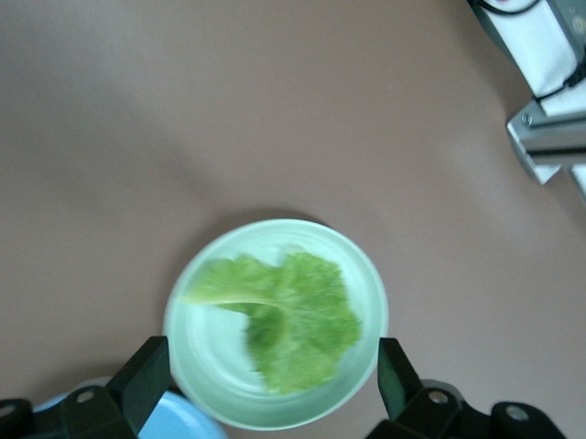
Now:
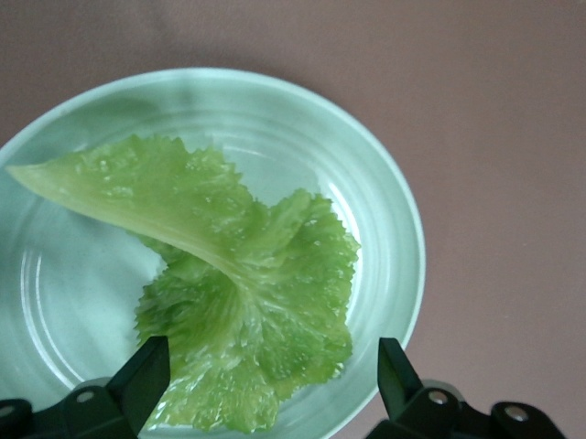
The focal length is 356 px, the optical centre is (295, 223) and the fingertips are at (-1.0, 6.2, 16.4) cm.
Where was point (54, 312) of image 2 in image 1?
[204, 349]
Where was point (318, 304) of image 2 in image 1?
[327, 302]
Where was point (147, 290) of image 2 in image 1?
[244, 331]
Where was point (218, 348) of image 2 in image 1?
[282, 342]
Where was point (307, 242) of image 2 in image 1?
[306, 276]
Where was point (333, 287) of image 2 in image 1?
[333, 291]
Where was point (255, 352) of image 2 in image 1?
[306, 337]
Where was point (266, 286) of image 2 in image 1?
[295, 303]
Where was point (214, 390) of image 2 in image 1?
[293, 363]
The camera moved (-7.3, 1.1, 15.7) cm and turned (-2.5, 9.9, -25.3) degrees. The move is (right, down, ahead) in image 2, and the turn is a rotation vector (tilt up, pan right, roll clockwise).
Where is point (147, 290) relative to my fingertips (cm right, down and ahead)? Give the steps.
Match in image 1: (244, 331)
Lens distortion: small, but the shift is too small to rely on once the turn is undone
Estimated depth ~ 15.6 cm
Right of the camera = (x - centre x) * depth / focal length = (147 - 295) * 15.6 / 356 = -6.5 cm
Down from the camera = (y - centre y) * depth / focal length = (290 - 223) * 15.6 / 356 = 2.9 cm
Offset = (right, down, depth) - fingertips = (-6.5, 2.9, 15.6) - (-1.0, 6.2, 16.4) = (-5.5, -3.3, -0.8) cm
Between the fingers? no
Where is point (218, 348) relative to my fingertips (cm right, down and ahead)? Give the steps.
Match in image 1: (282, 342)
Lens distortion: small
Corrected for the turn = (282, 342) rotated by (2.5, -9.9, 25.3) degrees = (174, 298)
Disparity in y = 298 - 348 = -50 px
Pixels from centre = 298 - 223 = 75 px
Depth = (focal length * move down - pixels from centre * move ahead) / disparity = (356 * 1.1 - 75 * 15.7) / (-50) = (391.6 - 1177.5) / (-50) = -785.9 / (-50) = 15.7 cm
Right of the camera = (x - centre x) * depth / focal length = (218 - 295) * 15.7 / 356 = -3.4 cm
Down from the camera = (y - centre y) * depth / focal length = (348 - 223) * 15.7 / 356 = 5.5 cm
Offset = (right, down, depth) - fingertips = (-3.4, 5.5, 15.7) - (-1.0, 6.2, 16.4) = (-2.4, -0.7, -0.7) cm
Between the fingers? maybe
